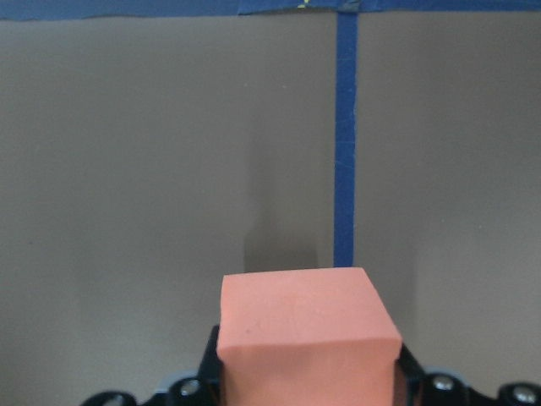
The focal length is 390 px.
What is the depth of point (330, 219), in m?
0.192
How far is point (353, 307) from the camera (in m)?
0.146
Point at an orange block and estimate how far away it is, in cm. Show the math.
Pixel: (308, 337)
Edge pixels: (219, 337), (400, 337)
Span in the image = 400 − 219 = 181 px
Real span ≈ 6.0 cm
Depth = focal length × real span / span in the image = 390 × 6.0 / 181 = 12.9 cm
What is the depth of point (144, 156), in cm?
18.9
